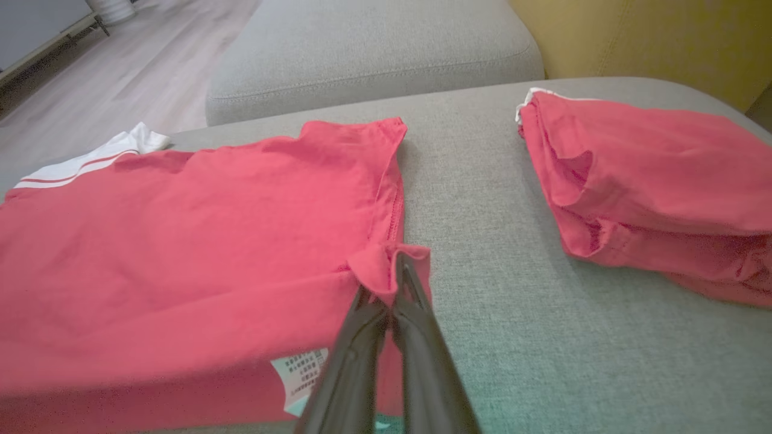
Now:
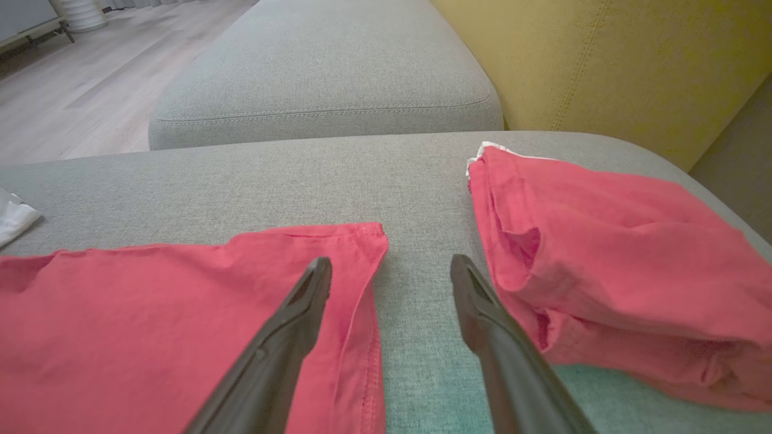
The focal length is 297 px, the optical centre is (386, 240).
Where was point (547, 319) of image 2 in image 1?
[598, 227]
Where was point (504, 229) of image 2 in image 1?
[559, 156]
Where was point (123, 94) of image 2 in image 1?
[163, 82]
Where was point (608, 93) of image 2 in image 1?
[655, 33]
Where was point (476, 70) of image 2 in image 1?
[514, 21]
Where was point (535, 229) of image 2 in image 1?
[588, 151]
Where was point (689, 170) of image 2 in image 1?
[743, 112]
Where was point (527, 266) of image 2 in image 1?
[580, 186]
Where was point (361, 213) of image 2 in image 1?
[420, 161]
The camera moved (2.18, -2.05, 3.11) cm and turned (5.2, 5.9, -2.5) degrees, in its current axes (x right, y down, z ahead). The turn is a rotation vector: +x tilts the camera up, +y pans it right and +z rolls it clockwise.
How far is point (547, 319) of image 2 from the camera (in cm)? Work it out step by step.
Same point in image 1: (598, 227)
Lens distortion: small
Corrected for the turn = (598, 227) rotated by (-5.2, -5.9, 2.5) degrees = (555, 262)
Disparity in y = 262 - 319 = -57 px
Pixels from centre = 262 - 240 = 22 px
Depth = (focal length * move down - pixels from centre * move ahead) / disparity = (297 * (-2.05) - 22 * 3.11) / (-57) = (-608.85 - 68.42) / (-57) = -677.27 / (-57) = 11.9 cm
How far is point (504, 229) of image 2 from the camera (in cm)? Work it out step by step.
Same point in image 1: (559, 156)
Lens distortion: small
Corrected for the turn = (559, 156) rotated by (-5.2, -5.9, 2.5) degrees = (520, 194)
Disparity in y = 194 - 229 = -35 px
Pixels from centre = 194 - 240 = -46 px
Depth = (focal length * move down - pixels from centre * move ahead) / disparity = (297 * (-2.05) - (-46) * 3.11) / (-35) = (-608.85 - (-143.06)) / (-35) = -465.79 / (-35) = 13.3 cm
